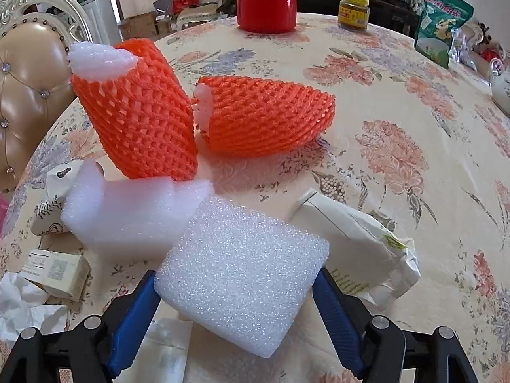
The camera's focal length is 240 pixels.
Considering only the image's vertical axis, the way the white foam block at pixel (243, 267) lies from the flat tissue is up.
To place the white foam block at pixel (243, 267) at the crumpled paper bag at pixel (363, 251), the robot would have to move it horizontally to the right in the image.
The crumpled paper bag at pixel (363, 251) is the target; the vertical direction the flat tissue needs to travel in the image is up.
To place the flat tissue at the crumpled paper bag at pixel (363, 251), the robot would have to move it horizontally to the right in the image.
